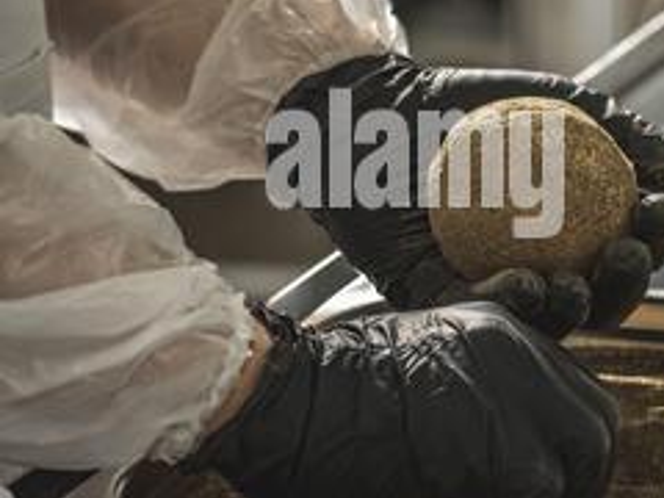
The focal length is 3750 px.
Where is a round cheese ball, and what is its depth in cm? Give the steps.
Pixel: (499, 225)
Edge pixels: (430, 200), (634, 178)
Span in the image = sqrt((634 - 430)^2 + (200 - 178)^2) = 205 px
Physical span ≈ 8.0 cm
Depth = focal length * physical span / span in the image = 3750 * 8.0 / 205 = 146.3 cm
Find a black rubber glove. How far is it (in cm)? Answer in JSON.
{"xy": [413, 239], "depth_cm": 155.6}
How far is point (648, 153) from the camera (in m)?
1.554
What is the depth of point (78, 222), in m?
1.403
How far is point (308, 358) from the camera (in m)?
1.389
